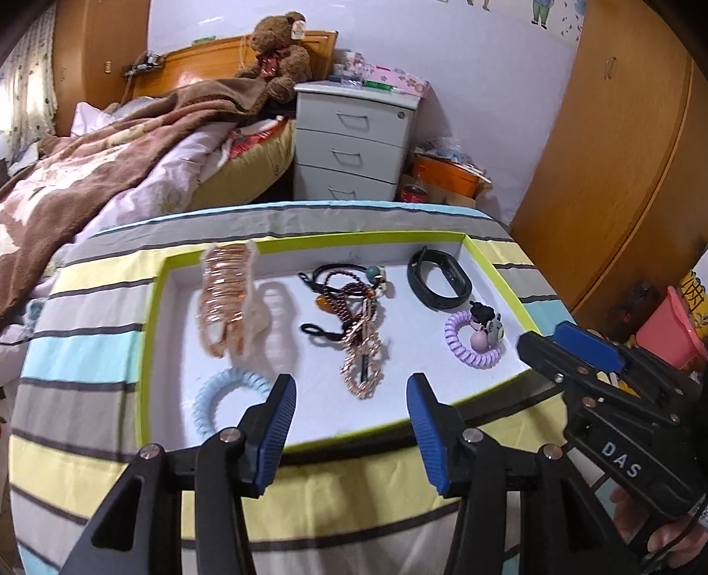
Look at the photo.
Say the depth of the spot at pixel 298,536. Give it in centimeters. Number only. 10.4
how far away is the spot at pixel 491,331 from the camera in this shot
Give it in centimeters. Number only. 19.5
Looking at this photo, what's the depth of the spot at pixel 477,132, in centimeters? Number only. 108.2
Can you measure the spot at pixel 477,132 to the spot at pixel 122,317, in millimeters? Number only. 1401
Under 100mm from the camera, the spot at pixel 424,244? nope
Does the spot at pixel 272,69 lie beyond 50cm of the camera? yep
